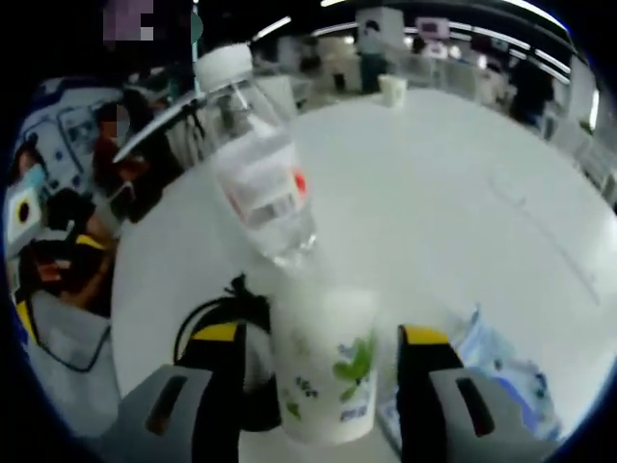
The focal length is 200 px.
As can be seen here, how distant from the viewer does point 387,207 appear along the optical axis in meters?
0.21

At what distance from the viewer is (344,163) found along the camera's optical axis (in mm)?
282

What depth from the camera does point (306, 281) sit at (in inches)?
6.92

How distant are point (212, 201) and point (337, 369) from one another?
0.29 m

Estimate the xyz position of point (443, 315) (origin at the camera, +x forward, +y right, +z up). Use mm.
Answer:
(133, 101, -64)

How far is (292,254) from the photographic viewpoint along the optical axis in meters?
0.19

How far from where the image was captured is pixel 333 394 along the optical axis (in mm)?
71

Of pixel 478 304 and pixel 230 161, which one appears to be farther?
pixel 478 304

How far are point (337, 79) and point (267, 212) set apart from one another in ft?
15.60

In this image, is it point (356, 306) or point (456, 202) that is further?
point (456, 202)

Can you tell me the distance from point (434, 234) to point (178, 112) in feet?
1.69

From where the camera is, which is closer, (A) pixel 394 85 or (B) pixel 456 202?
(B) pixel 456 202

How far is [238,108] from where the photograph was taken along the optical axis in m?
0.09

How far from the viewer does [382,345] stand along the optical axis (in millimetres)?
130

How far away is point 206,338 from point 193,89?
0.51 metres

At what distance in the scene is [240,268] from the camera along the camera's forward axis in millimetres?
195

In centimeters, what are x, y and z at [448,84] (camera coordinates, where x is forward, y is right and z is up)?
(139.3, 139.0, 160.8)

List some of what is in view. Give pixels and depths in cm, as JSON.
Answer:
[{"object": "cup", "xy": [323, 362], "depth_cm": 7.7}]
